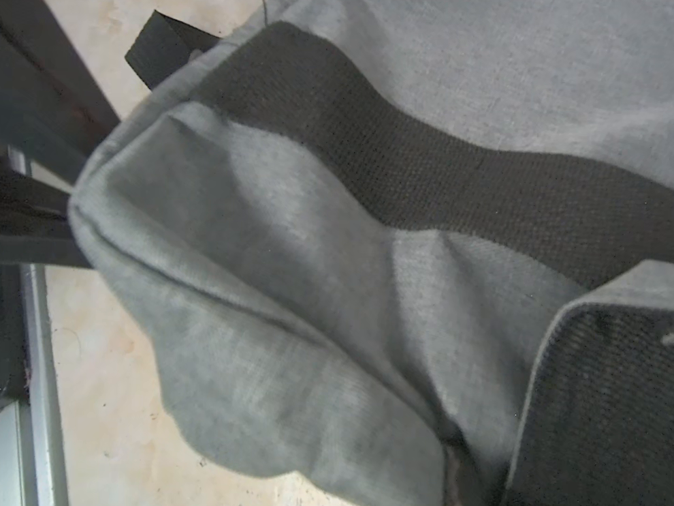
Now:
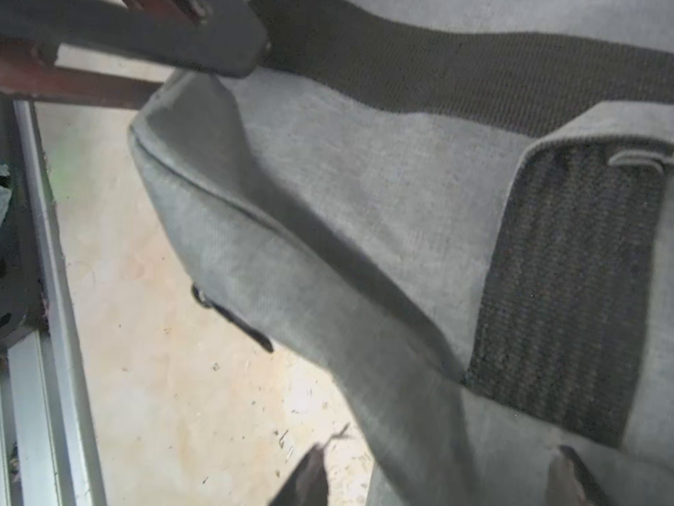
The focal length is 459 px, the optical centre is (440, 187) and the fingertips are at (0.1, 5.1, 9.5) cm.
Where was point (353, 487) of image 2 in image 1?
out of view
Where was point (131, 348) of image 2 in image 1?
[115, 431]
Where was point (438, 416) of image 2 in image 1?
out of view
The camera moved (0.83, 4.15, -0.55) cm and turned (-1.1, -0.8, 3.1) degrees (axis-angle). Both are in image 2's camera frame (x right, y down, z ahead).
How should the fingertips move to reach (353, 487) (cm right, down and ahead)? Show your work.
In image 1: out of view, so can't triangulate
Depth ≈ 19.5 cm
Right of the camera ≈ -3.7 cm
Down from the camera ≈ 11.9 cm
Offset = (right, down, depth) − fingertips = (-3.7, 11.9, 19.5) − (0.1, 5.1, 9.5) = (-3.8, 6.8, 10.0) cm
Between the fingers? no
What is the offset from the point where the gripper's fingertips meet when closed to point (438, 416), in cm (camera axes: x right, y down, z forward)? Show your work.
In image 1: out of view, so can't triangulate
Depth ≈ 12.3 cm
Right of the camera ≈ -0.1 cm
Down from the camera ≈ 5.7 cm
Offset = (right, down, depth) − fingertips = (-0.1, 5.7, 12.3) − (0.1, 5.1, 9.5) = (-0.2, 0.6, 2.8) cm
Between the fingers? no
